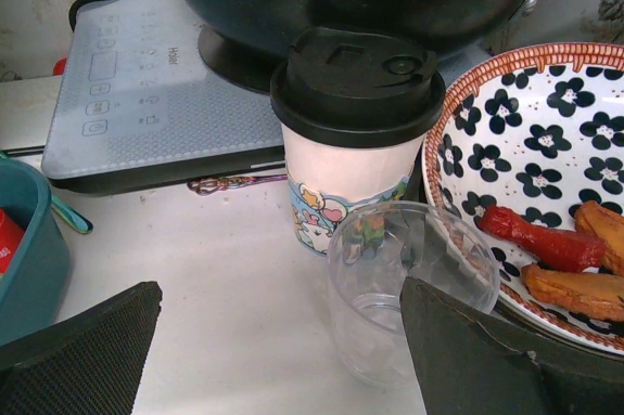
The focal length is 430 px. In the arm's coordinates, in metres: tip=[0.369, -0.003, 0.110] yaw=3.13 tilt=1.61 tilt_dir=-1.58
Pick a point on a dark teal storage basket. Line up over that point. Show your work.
Dark teal storage basket: at (24, 306)
Where the gripper would land: (279, 405)
Gap right in the picture ≈ -0.129 m
Gap up in the picture ≈ 0.035 m
Picture right, in the arm's axes = (cos(yaw), sin(yaw)) = (cos(3.13), sin(3.13)) = (-1.000, 0.012)
Picture up, in the arm's axes = (-sin(yaw), cos(yaw)) = (-0.012, -1.000)
Move = gap right · picture right + gap up · picture up = -0.129 · (-1.000, 0.012) + 0.035 · (-0.012, -1.000) = (0.129, -0.037) m
New position = tip + move = (0.369, -0.003) + (0.129, -0.037) = (0.498, -0.040) m
Distance to move = √(0.129² + (-0.037)²) = 0.134 m
Lined up before moving (within 0.02 m)? 0.134 ≥ 0.02, so no
